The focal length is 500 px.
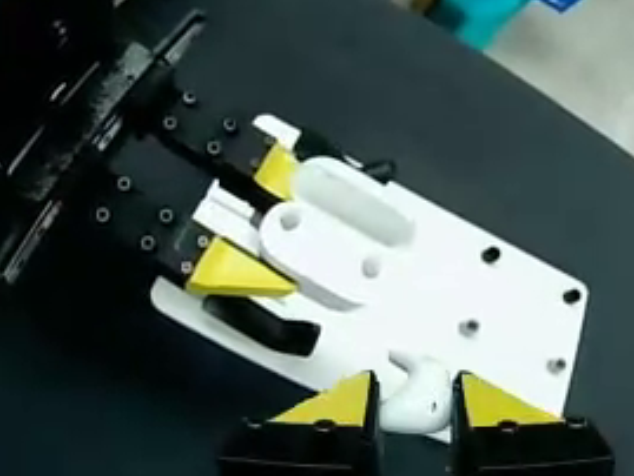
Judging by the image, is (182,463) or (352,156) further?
(352,156)

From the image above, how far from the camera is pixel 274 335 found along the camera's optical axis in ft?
0.941

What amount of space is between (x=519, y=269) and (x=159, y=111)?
11.43 inches

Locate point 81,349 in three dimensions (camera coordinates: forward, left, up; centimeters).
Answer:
(28.6, 15.2, -7.2)

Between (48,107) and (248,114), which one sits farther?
(248,114)

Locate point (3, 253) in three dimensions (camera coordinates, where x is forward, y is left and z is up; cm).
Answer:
(15.6, 11.6, -0.8)

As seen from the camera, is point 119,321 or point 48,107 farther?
point 119,321

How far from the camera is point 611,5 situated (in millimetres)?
1863

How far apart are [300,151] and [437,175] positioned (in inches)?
4.73

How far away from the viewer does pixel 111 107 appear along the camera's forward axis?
0.567ft

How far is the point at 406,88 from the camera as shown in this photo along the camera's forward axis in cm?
40.7

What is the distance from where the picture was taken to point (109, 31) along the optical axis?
0.172 m

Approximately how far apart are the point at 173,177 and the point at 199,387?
141mm

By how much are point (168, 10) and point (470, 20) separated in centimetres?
96.3

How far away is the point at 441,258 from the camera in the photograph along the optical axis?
35.2 centimetres

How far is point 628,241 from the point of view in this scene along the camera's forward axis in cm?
40.7

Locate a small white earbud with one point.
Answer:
(408, 397)

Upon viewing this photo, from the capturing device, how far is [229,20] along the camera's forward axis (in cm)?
39.2
